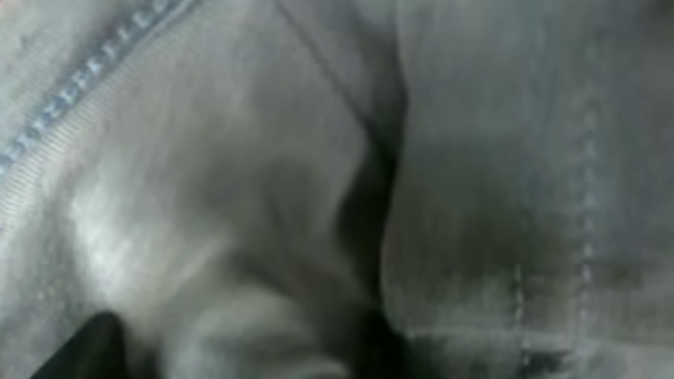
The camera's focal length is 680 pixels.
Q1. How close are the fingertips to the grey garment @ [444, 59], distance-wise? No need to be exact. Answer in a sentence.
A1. The Euclidean distance from the gripper fingertips to the grey garment is 2 inches.

